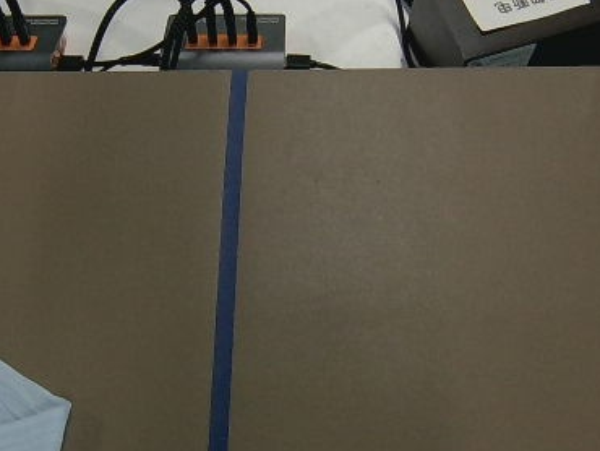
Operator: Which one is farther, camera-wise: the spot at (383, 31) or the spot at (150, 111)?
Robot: The spot at (383, 31).
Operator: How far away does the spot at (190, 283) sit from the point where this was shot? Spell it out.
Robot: Sixteen inches.
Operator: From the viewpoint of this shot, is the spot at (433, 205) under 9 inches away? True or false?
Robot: False.
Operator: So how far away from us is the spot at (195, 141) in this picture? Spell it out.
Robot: Seventeen inches.
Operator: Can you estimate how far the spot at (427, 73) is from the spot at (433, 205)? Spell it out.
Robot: Three inches.
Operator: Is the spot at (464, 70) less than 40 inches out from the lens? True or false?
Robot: True.
